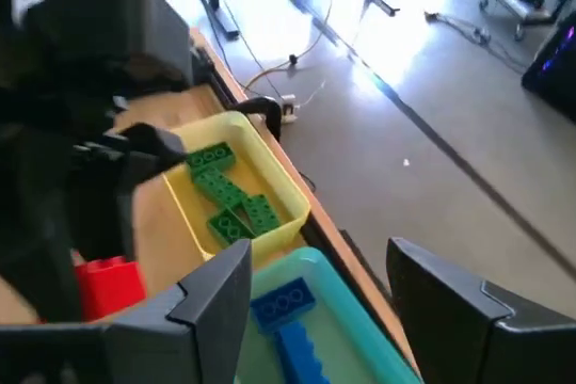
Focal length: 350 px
<question>For alignment with the green block near [227, 227], is a rightward move of the end effector required? True or false?</question>
<answer>False.</answer>
<question>Which way, and how far, should the hand shift sideways to be centered on the red block near [109, 277]? (in cm) A rough figure will do.</question>
<answer>9 cm left.</answer>
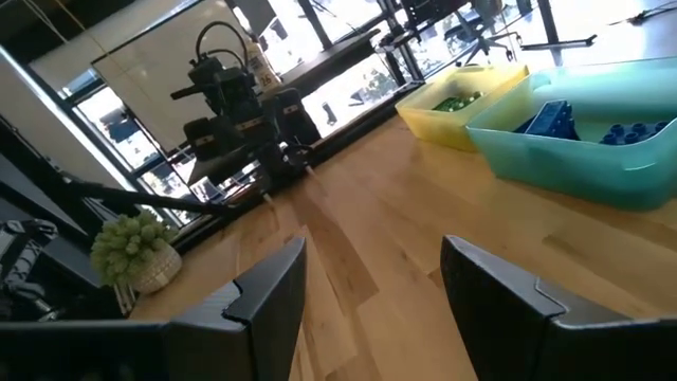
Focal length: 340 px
<question>For alignment with the blue block near [624, 133], is a rightward move of the end effector required? True or false?</question>
<answer>True.</answer>
<question>Which way, and how far, should the hand shift sideways to be centered on the teal bin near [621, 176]? (in cm) A rough figure will do.</question>
<answer>19 cm right.</answer>
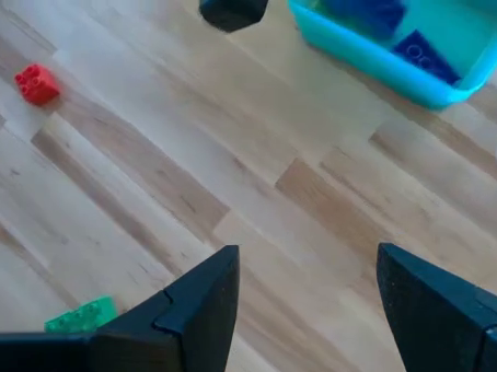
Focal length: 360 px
<question>For alignment with the teal bin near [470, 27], is a rightward move of the end effector required? True or false?</question>
<answer>True.</answer>
<question>Which way, and how far, should the hand shift sideways to be centered on the green block near [97, 312]? (in cm) A rough figure will do.</question>
<answer>19 cm left.</answer>
